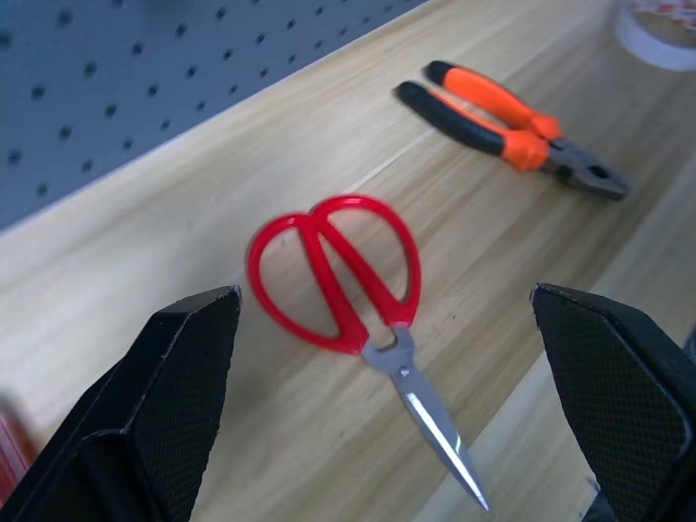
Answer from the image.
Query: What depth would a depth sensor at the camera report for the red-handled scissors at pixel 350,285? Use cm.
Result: 23.4
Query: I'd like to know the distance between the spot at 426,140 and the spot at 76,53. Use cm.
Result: 20.2
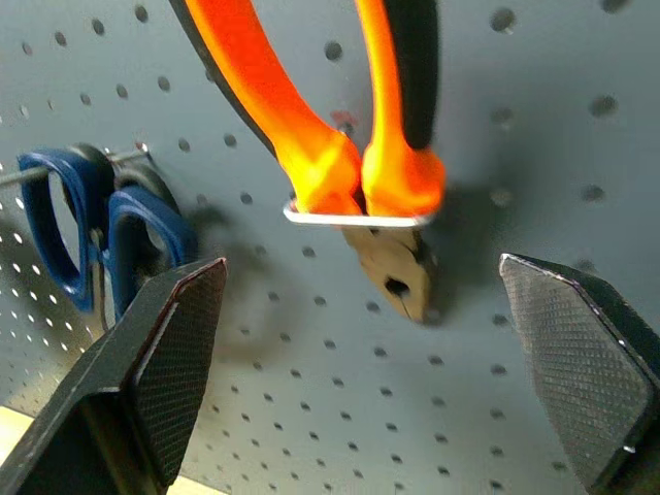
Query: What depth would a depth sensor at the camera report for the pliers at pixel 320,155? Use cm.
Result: 9.8
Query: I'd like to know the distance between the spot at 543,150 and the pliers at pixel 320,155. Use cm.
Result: 6.4
